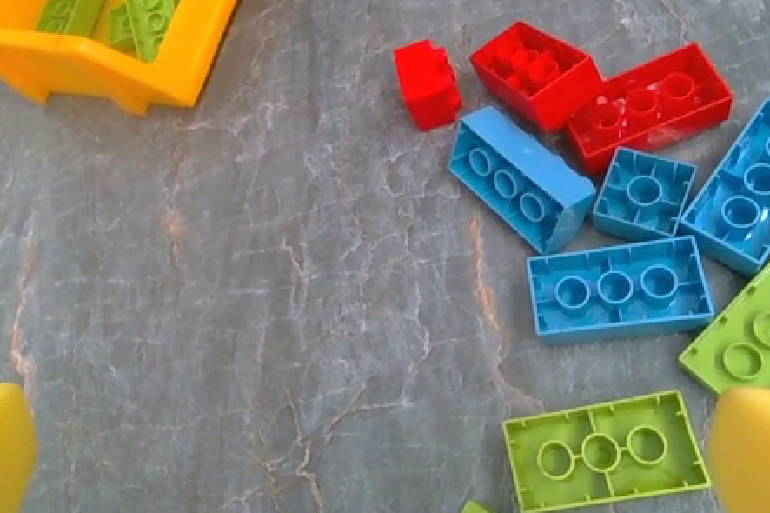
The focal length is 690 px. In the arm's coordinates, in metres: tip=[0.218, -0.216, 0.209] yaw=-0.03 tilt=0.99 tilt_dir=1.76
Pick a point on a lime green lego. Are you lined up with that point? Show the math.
Lime green lego: pixel (621, 449)
Where the gripper would land, going straight down: (539, 490)
Offset right in the picture ≈ 0.031 m
Offset up in the picture ≈ 0.012 m
Picture right, in the arm's axes = (cos(yaw), sin(yaw)) = (cos(-0.03), sin(-0.03)) = (1.000, -0.030)
Picture up, in the arm's axes = (-sin(yaw), cos(yaw)) = (0.030, 1.000)
Move = offset right × picture right + offset up × picture up = 0.031 × (1.000, -0.030) + 0.012 × (0.030, 1.000) = (0.031, 0.011) m
Target = tip + move = (0.218, -0.216) + (0.031, 0.011) = (0.249, -0.205) m
Distance to move = √(0.031² + 0.011²) = 0.033 m
Lined up (within 0.02 m)? 0.033 ≥ 0.02, so no
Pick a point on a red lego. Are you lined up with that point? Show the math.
Red lego: pixel (536, 73)
Where the gripper would land, going straight down: (539, 490)
Offset right in the picture ≈ 0.022 m
Offset up in the picture ≈ 0.164 m
Picture right, in the arm's axes = (cos(yaw), sin(yaw)) = (cos(-0.03), sin(-0.03)) = (1.000, -0.030)
Picture up, in the arm's axes = (-sin(yaw), cos(yaw)) = (0.030, 1.000)
Move = offset right × picture right + offset up × picture up = 0.022 × (1.000, -0.030) + 0.164 × (0.030, 1.000) = (0.027, 0.163) m
Target = tip + move = (0.218, -0.216) + (0.027, 0.163) = (0.245, -0.053) m
Distance to move = √(0.027² + 0.163²) = 0.165 m
Lined up (within 0.02 m)? 0.165 ≥ 0.02, so no
